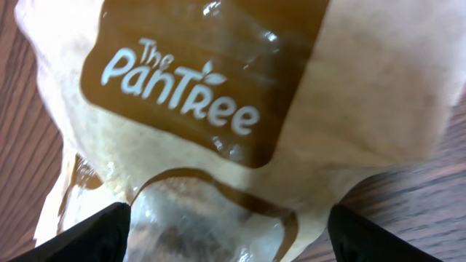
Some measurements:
distance from fingertips to the crinkled plastic bag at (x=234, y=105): 1.8 inches
